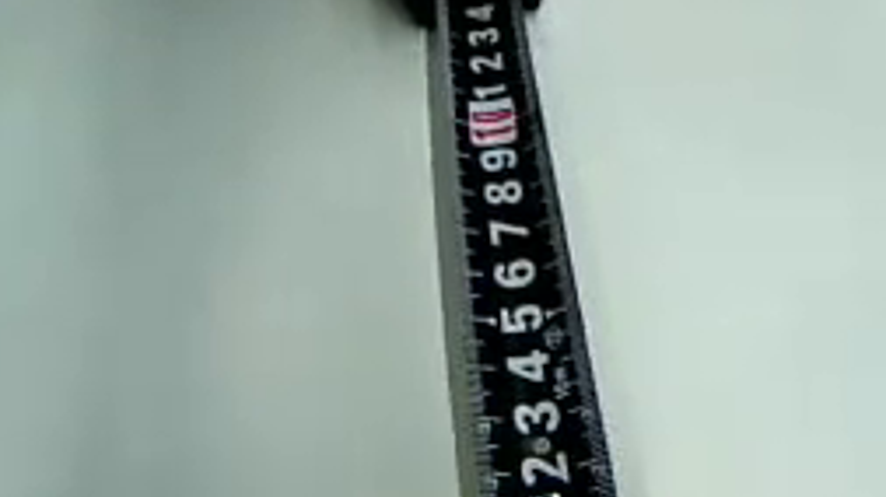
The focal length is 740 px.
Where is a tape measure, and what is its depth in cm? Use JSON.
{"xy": [530, 414], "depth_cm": 12.9}
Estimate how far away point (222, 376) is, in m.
0.145
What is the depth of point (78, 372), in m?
0.145
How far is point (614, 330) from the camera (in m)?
0.149
